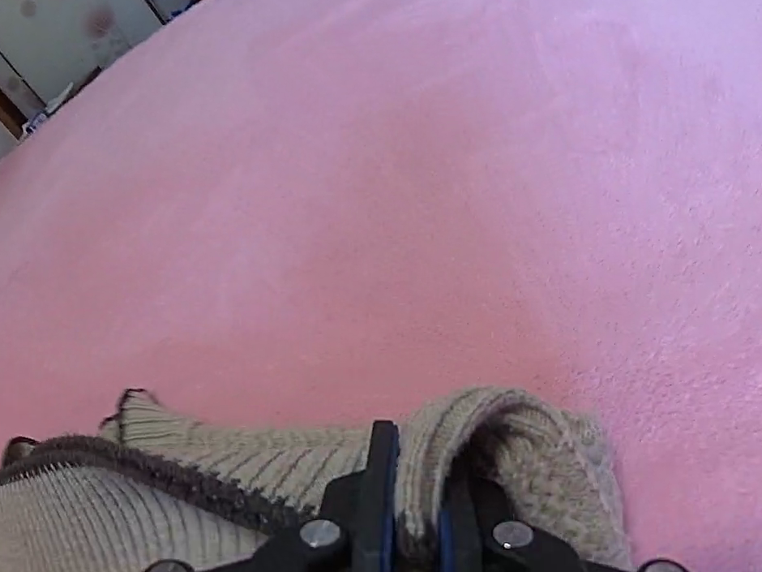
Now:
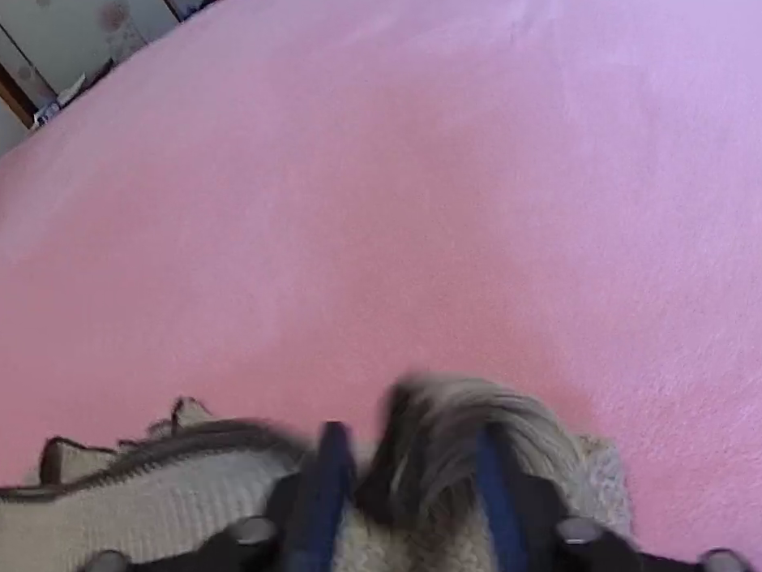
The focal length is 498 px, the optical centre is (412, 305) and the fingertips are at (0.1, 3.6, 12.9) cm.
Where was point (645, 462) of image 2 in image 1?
[641, 443]
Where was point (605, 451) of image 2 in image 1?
[590, 431]
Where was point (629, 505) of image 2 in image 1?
[620, 495]
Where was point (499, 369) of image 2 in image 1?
[472, 342]
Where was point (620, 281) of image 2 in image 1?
[605, 238]
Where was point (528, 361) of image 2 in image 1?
[505, 332]
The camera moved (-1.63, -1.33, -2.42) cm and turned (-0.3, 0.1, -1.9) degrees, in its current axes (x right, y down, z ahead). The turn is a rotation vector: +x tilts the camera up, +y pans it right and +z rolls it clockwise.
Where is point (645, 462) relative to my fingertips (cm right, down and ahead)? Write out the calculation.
In image 1: (641, 443)
Lens distortion: too large to triangulate
Depth: about 16.1 cm
Right of the camera: about 8.5 cm
Down from the camera: about 5.7 cm
Offset = (right, down, depth) - fingertips = (8.5, 5.7, 16.1) - (0.1, 3.6, 12.9) = (8.4, 2.1, 3.2) cm
Between the fingers? no
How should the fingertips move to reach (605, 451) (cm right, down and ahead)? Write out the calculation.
In image 1: (590, 431)
Lens distortion: too large to triangulate
Depth: about 16.0 cm
Right of the camera: about 6.7 cm
Down from the camera: about 5.1 cm
Offset = (right, down, depth) - fingertips = (6.7, 5.1, 16.0) - (0.1, 3.6, 12.9) = (6.6, 1.5, 3.1) cm
Between the fingers? no
